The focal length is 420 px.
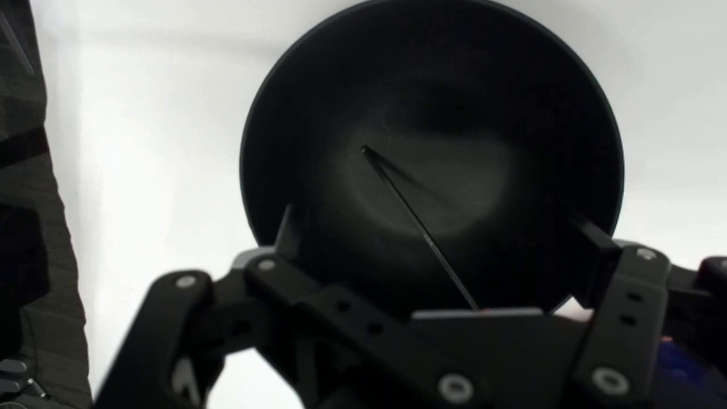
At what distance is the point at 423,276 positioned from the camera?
254mm

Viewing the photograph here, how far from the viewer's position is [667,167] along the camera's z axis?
0.761 feet

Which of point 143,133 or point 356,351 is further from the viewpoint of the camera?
point 143,133

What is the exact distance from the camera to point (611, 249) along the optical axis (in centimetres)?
11.9

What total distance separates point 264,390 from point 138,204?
183mm

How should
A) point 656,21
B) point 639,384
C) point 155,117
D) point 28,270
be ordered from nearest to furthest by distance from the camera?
point 639,384, point 656,21, point 155,117, point 28,270

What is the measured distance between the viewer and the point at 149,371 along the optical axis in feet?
0.252

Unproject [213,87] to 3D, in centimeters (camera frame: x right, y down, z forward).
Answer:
(-10.6, -8.3, 29.1)

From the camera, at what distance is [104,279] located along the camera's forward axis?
0.356 meters

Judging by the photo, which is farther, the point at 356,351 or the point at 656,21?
the point at 656,21

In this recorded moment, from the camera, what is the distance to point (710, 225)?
232 mm

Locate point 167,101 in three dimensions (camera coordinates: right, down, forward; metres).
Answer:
(-0.143, -0.076, 0.302)

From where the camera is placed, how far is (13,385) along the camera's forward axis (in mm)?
1583

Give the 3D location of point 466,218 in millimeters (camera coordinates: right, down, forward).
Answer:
(61, 8, 252)

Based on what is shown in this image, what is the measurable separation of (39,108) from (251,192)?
147.5 cm

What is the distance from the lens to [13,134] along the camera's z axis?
1.348 metres

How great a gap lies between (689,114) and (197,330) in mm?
260

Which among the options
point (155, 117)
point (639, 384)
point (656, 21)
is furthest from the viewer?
point (155, 117)

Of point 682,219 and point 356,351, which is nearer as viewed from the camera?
point 356,351

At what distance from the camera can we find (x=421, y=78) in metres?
0.233

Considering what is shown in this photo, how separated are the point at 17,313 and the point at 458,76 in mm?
1892

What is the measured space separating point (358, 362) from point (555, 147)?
17.6 centimetres

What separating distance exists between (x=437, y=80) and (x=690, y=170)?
0.148 m
